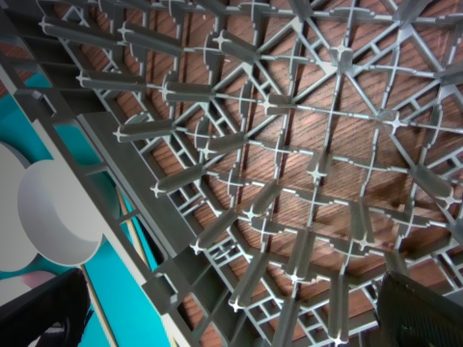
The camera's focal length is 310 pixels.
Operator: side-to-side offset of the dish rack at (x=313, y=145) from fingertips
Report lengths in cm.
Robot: right: 7.1cm
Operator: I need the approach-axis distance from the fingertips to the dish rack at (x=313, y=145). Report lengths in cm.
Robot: 19.2cm
